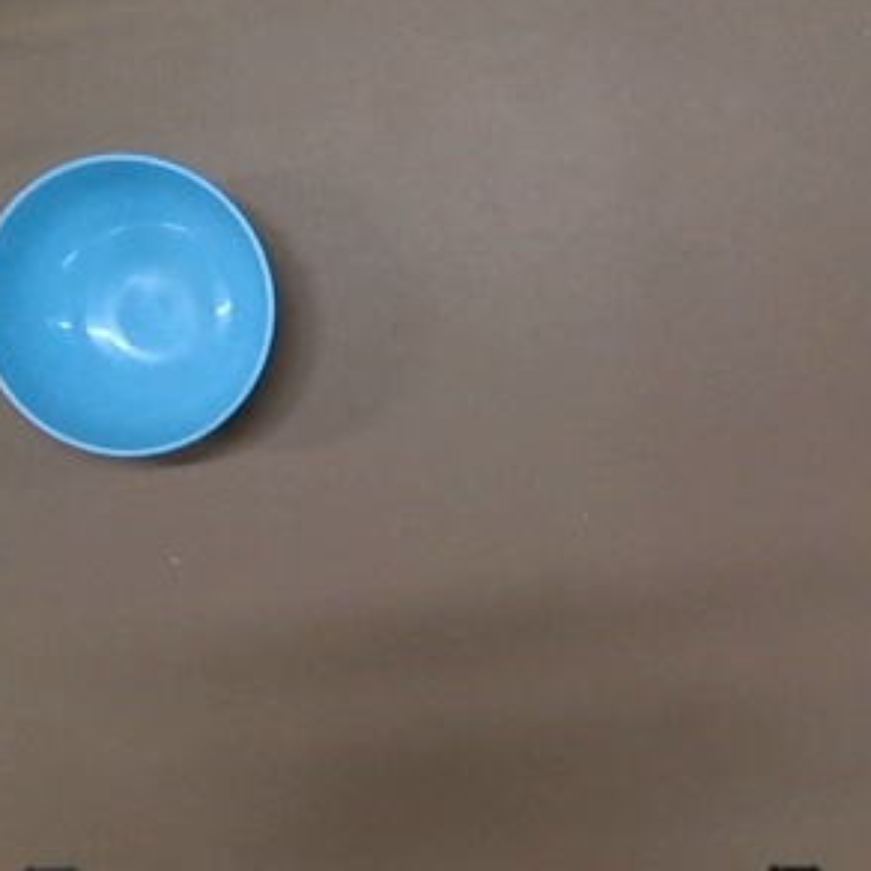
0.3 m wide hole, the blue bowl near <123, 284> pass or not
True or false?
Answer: true
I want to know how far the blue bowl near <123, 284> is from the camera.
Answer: 0.554 m
